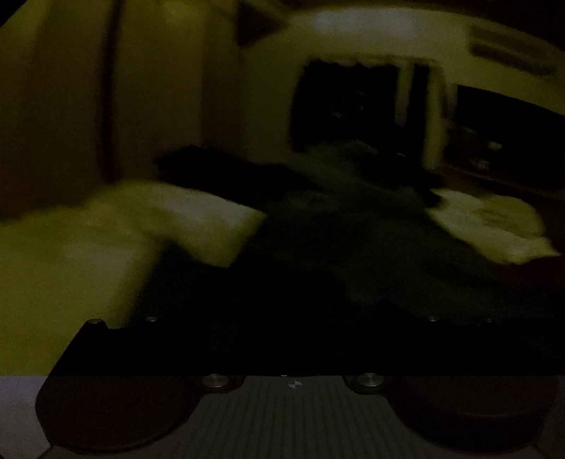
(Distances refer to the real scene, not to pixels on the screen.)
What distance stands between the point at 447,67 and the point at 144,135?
2373 millimetres

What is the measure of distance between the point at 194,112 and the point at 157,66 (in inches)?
16.51

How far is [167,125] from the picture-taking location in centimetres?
131.2

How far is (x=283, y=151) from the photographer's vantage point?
2.518 m

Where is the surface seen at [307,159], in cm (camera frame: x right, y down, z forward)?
(4.3, -21.9, 70.3)

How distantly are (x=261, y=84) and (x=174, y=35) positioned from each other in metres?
1.490

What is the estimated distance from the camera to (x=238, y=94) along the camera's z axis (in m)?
2.660

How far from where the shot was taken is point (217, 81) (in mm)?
1562

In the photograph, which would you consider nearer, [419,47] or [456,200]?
[456,200]

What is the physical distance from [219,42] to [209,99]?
47.2cm

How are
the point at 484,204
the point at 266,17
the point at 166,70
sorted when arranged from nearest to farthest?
the point at 484,204
the point at 166,70
the point at 266,17

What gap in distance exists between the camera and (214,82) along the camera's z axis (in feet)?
5.028

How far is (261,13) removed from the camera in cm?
181.6

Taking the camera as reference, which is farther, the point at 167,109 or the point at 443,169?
the point at 443,169

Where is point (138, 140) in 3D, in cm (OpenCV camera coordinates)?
(-82.3, -52.4, 116.6)

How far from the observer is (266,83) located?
96.59 inches

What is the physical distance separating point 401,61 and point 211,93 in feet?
4.919

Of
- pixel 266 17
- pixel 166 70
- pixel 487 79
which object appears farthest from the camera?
pixel 266 17

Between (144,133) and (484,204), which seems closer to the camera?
(484,204)

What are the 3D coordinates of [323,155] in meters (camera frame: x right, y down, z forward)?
(0.089, -0.234, 0.710)

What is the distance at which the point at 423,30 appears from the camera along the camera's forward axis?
1.585 m

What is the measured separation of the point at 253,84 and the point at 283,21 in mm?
821

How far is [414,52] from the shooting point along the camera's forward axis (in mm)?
1696
